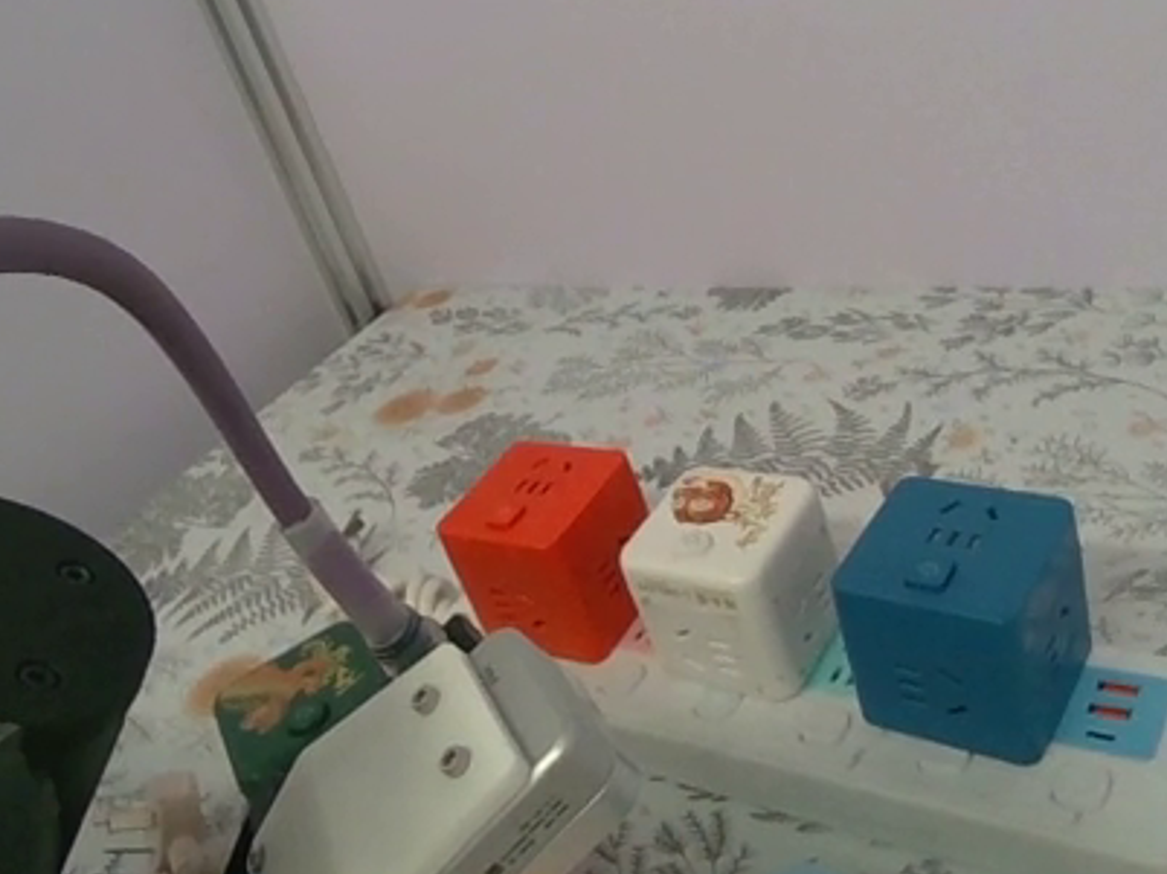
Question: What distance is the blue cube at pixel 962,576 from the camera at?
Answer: 14.4 in

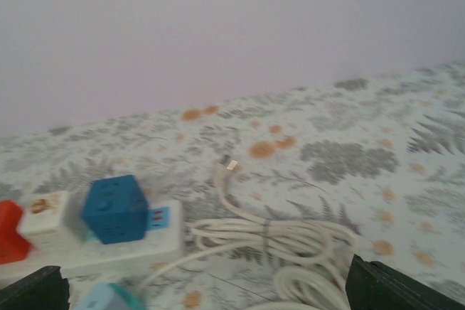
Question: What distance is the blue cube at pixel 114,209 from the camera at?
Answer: 13.5 in

